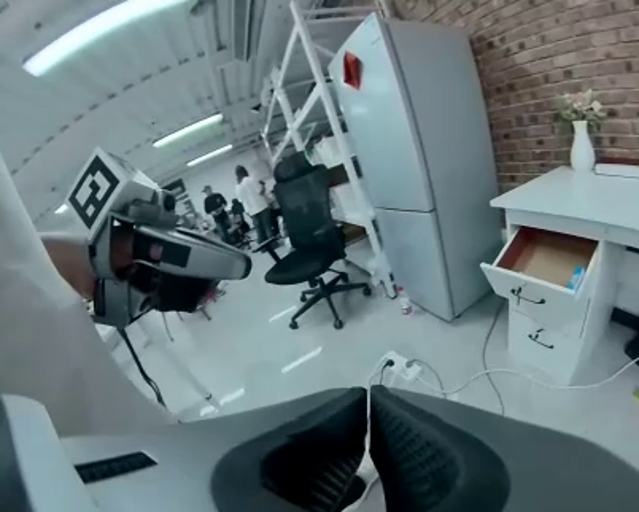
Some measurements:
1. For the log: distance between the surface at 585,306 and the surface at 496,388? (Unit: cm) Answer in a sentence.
A string stretched from the surface at 585,306 to the surface at 496,388 would measure 54.9 cm.
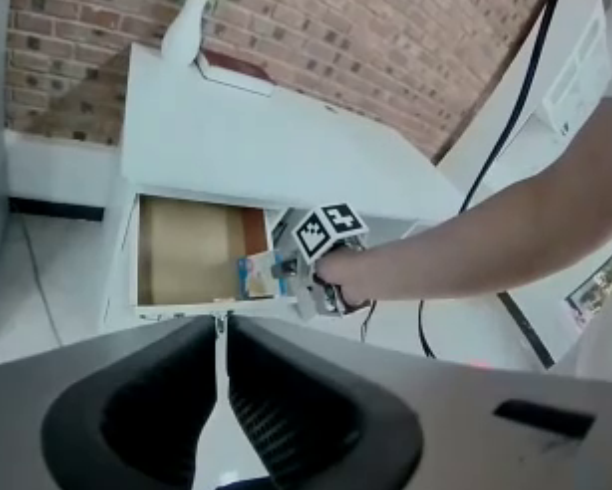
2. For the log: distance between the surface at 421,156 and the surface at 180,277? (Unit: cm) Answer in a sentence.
A string stretched from the surface at 421,156 to the surface at 180,277 would measure 128.8 cm.
